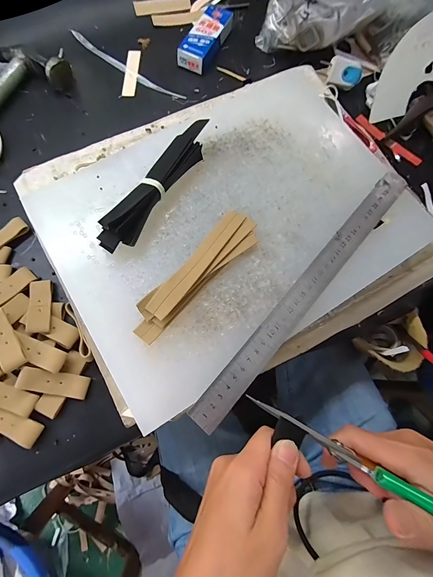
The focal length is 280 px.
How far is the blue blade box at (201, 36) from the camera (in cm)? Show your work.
Edges: (226, 9), (184, 68)
Actual span ≈ 10.6 cm
Span in pixels = √((226 - 184)² + (68 - 9)²) = 72 px
Depth = focal length × actual span / span in pixels = 280 × 10.6 / 72 = 41.2 cm
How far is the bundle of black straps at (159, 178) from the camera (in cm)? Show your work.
Edges: (208, 120), (98, 240)
Actual span ≈ 16.2 cm
Span in pixels = √((208 - 98)² + (240 - 120)²) = 163 px
Depth = focal length × actual span / span in pixels = 280 × 16.2 / 163 = 27.8 cm
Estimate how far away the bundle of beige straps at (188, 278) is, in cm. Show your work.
Edges: (134, 334), (250, 218)
Actual span ≈ 15.2 cm
Span in pixels = √((250 - 134)² + (334 - 218)²) = 164 px
Depth = focal length × actual span / span in pixels = 280 × 15.2 / 164 = 26.0 cm
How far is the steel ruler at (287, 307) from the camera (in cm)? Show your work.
Edges: (401, 179), (198, 424)
Actual span ≈ 30.5 cm
Span in pixels = √((401 - 198)² + (424 - 179)²) = 318 px
Depth = focal length × actual span / span in pixels = 280 × 30.5 / 318 = 26.9 cm
